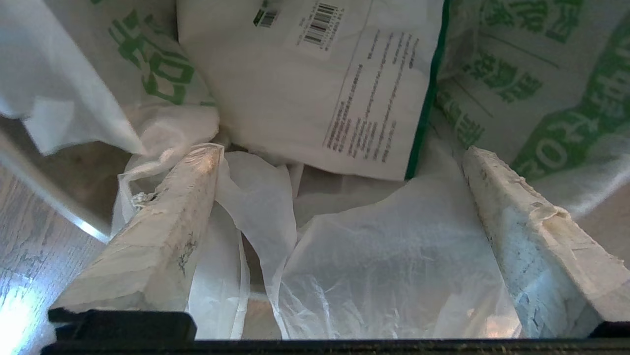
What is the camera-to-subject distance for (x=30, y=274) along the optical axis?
0.54 meters

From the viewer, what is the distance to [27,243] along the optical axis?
0.51 metres

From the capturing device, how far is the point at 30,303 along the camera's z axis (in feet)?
1.89

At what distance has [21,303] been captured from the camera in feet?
1.89
